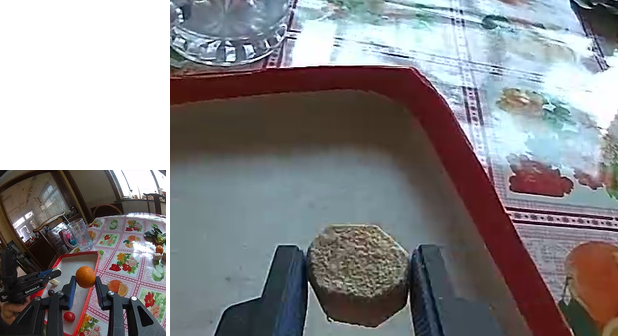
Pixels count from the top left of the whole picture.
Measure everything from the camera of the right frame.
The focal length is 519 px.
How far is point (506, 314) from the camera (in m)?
0.203
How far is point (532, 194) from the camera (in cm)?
26.8
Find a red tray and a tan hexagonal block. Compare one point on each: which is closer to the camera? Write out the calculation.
Red tray: at (441, 127), depth: about 25.7 cm
Tan hexagonal block: at (359, 272), depth: about 11.3 cm
Comparison: 11.3 < 25.7
Answer: tan hexagonal block
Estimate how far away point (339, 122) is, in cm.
26.8
